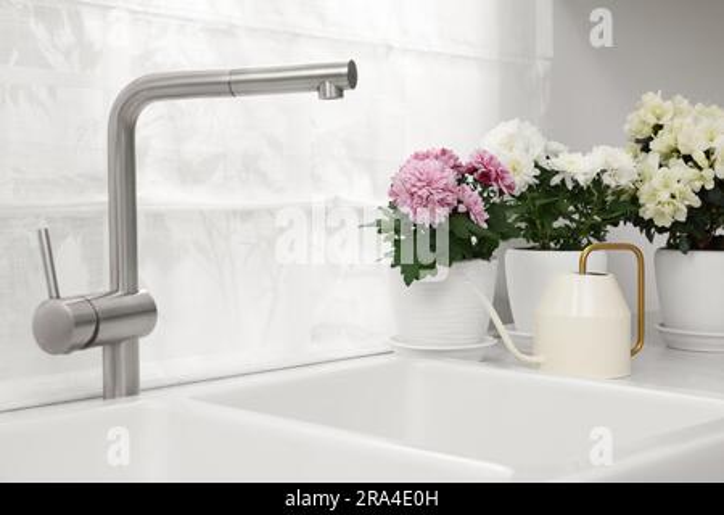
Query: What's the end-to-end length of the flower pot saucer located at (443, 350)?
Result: 0.13 meters
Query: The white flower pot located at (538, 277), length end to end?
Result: 0.15 meters
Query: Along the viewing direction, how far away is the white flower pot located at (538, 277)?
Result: 2.37 meters
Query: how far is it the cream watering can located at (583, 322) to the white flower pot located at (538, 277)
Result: 0.22 meters
